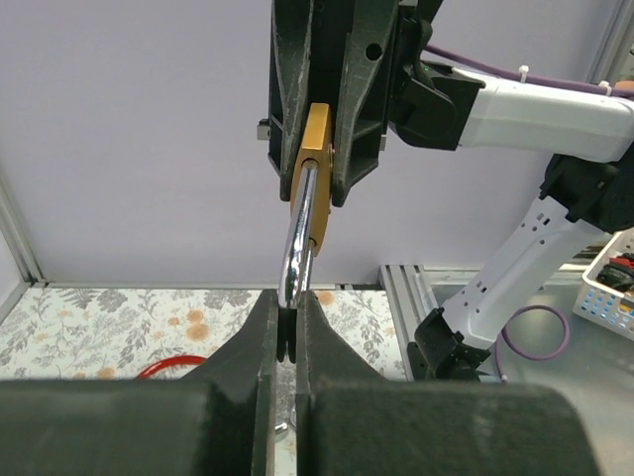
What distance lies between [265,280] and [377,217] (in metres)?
0.269

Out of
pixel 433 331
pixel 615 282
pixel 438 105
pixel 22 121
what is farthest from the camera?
pixel 615 282

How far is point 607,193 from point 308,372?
452 mm

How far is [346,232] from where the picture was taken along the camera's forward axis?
85.2cm

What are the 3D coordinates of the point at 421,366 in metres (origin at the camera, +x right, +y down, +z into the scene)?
(0.161, 0.199, 0.665)

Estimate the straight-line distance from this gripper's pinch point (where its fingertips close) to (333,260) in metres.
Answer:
0.739

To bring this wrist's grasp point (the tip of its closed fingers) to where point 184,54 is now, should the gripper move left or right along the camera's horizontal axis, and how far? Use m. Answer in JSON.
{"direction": "left", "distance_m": 0.196}

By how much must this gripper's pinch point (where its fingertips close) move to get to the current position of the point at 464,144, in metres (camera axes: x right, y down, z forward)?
(0.133, -0.099, 0.217)

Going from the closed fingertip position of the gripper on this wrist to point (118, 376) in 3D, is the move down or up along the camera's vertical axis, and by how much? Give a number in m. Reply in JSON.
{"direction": "down", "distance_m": 0.197}

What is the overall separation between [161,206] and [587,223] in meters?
0.672

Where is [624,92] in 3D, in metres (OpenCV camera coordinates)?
(0.280, -0.132, 0.401)

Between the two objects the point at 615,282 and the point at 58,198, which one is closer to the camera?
the point at 58,198

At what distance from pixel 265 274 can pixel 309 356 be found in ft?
2.677

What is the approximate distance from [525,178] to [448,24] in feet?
1.062

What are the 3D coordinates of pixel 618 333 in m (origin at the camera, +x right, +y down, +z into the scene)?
(0.521, 0.166, 0.756)

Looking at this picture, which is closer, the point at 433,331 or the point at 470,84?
the point at 470,84

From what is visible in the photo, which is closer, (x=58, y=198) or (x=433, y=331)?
(x=433, y=331)

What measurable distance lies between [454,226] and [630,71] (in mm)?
419

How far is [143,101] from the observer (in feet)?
2.258

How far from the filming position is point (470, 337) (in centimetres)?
52.8

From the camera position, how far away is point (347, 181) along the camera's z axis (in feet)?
0.659

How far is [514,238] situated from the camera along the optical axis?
0.508m

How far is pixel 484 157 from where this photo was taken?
772 mm

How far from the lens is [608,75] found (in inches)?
26.37

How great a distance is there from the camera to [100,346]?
0.696 meters

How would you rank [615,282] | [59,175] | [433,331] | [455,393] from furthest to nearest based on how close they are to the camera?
[615,282]
[59,175]
[433,331]
[455,393]

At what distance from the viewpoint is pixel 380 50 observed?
0.212 m
